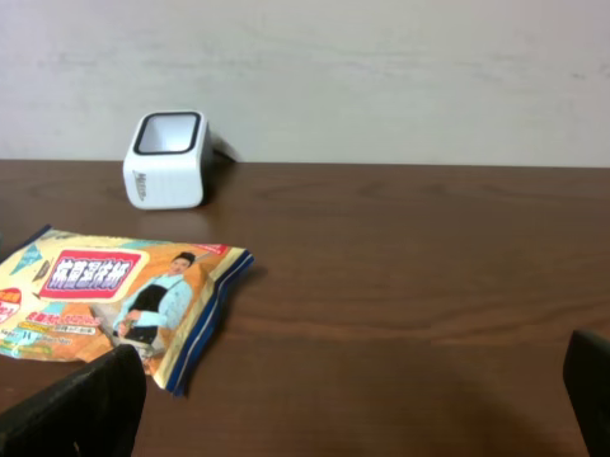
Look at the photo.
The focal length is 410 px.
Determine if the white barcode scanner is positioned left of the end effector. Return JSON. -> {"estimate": true}
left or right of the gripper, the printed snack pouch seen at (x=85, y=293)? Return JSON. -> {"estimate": "left"}
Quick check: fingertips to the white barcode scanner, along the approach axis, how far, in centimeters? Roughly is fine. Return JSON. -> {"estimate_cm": 39}
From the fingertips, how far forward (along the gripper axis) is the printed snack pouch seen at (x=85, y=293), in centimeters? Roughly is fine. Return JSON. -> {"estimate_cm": 19}
